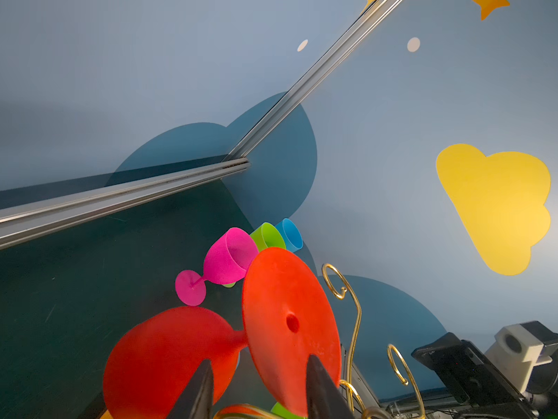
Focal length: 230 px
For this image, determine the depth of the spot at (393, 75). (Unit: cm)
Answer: 60.3 cm
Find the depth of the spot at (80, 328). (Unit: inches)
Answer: 11.3 in
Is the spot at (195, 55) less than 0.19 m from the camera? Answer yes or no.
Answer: no
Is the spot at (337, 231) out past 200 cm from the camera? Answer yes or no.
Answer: no
